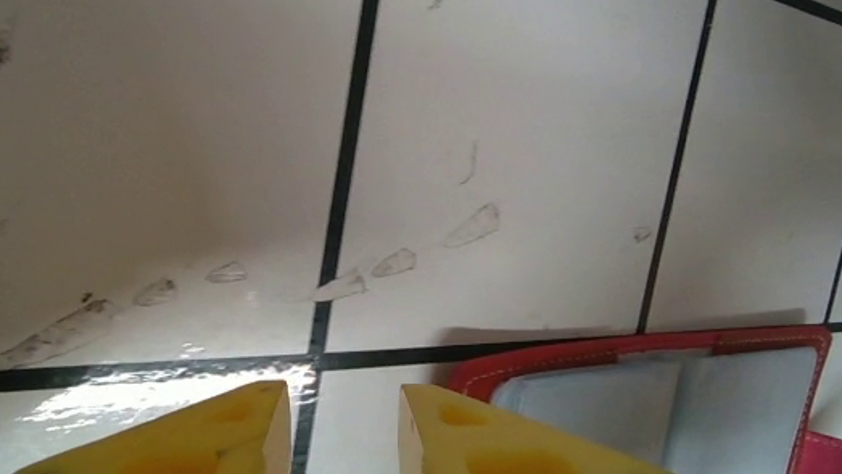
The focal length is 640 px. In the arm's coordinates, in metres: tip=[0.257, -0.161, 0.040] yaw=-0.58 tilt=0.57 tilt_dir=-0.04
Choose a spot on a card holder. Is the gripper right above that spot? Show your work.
Card holder: pixel (660, 410)
Spot straight below the gripper: (262, 334)
Gap right in the image: about 0.110 m
Gap up in the image: about -0.042 m
Image right, in the arm's axes = (cos(yaw), sin(yaw)) = (cos(-0.58), sin(-0.58)) = (0.836, -0.548)
Image up, in the arm's axes = (-sin(yaw), cos(yaw)) = (0.548, 0.836)
Move = gap right * image right + gap up * image up = 0.110 * (0.836, -0.548) + (-0.042) * (0.548, 0.836) = (0.069, -0.095) m
Target = tip + move = (0.257, -0.161) + (0.069, -0.095) = (0.326, -0.256) m
Distance to move = sqrt(0.069^2 + (-0.095)^2) = 0.117 m
Lined up (within 0.02 m)? 0.117 >= 0.02, so no
